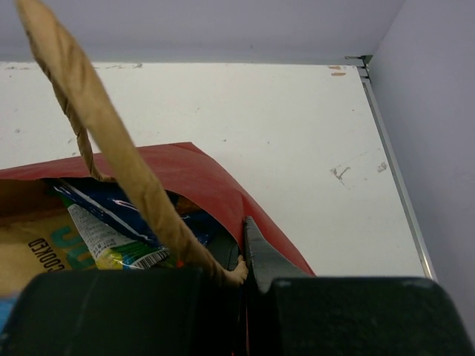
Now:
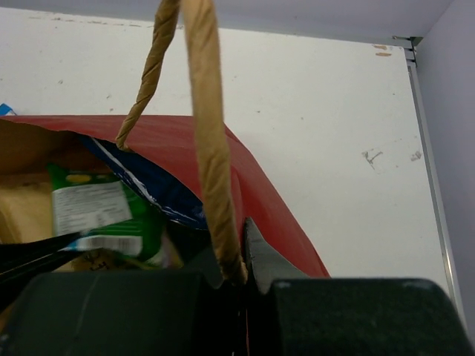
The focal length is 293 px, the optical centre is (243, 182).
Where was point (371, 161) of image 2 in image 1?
[340, 177]
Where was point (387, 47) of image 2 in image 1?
[341, 67]
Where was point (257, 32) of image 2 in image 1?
[215, 64]
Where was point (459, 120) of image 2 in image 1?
[416, 129]
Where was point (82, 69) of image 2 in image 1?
[41, 115]
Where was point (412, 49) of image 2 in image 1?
[364, 66]
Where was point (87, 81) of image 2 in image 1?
[46, 128]
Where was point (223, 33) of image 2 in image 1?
[182, 67]
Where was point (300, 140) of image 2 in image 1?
[269, 164]
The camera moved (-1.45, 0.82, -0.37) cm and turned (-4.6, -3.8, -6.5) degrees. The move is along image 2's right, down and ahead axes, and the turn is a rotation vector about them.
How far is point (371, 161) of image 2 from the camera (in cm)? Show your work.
Match in image 1: (340, 177)
Lens distortion: small
With the camera's turn undone = (340, 177) rotated by (4.6, 3.8, 6.5) degrees = (364, 165)
Shift in x = 364 - 371 = -7 px, too small to triangulate
Depth ≈ 48.0 cm
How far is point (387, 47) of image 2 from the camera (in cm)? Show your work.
Match in image 1: (341, 67)
Lens distortion: small
With the camera's turn undone = (341, 67) rotated by (4.6, 3.8, 6.5) degrees = (382, 49)
Shift in x = 382 - 387 = -5 px, too small to triangulate
Depth ≈ 57.6 cm
